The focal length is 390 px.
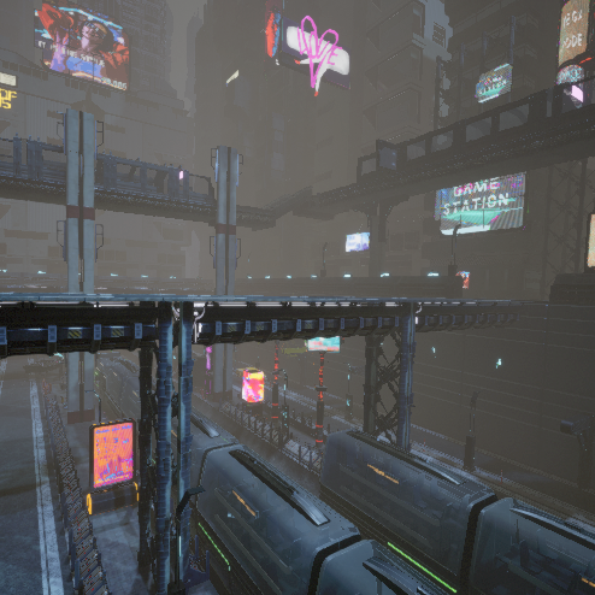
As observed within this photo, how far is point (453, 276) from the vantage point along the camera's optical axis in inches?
1410

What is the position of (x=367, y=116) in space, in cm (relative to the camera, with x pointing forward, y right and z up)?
(6401, 1096, 2893)

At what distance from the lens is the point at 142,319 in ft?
44.6

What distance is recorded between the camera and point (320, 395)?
29797 mm

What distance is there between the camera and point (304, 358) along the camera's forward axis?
50.0 m

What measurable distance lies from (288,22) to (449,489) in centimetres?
6396

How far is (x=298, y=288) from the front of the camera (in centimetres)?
5299

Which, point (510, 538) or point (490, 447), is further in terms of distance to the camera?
point (490, 447)

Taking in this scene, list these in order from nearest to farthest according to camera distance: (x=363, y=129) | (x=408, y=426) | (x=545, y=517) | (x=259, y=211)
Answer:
(x=545, y=517)
(x=408, y=426)
(x=259, y=211)
(x=363, y=129)

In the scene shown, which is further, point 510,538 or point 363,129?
point 363,129

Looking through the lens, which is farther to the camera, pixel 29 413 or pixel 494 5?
pixel 494 5

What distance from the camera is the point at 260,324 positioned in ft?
54.0

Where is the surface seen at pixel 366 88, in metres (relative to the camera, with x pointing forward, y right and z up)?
(63.63, 10.67, 33.10)

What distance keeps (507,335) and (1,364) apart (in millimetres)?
65599

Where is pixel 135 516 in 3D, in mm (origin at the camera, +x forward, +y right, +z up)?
(19895, -8854, -11908)

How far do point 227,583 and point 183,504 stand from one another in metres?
5.76

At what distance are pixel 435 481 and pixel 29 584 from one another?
58.7 ft

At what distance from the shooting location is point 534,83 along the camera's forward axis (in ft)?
143

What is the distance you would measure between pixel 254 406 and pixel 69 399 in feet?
54.5

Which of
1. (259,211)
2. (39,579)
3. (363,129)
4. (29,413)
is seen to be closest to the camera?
(39,579)

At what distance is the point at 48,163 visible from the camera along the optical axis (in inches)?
1414

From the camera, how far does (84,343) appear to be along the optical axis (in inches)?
495

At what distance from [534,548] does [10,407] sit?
4330 centimetres
